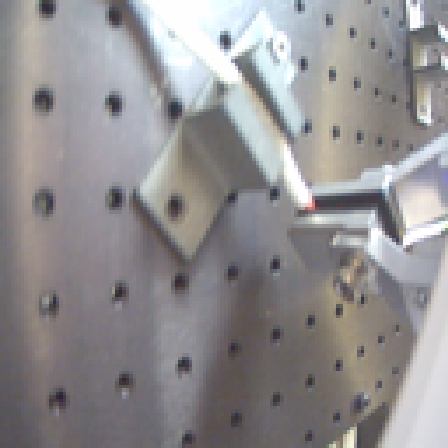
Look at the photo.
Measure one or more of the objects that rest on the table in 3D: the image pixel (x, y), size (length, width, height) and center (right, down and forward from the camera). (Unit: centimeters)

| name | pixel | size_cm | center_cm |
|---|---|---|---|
| metal angle bracket | [229, 141] | [8.8, 3.0, 2.9] | [0.8, -3.1, 13.9] |

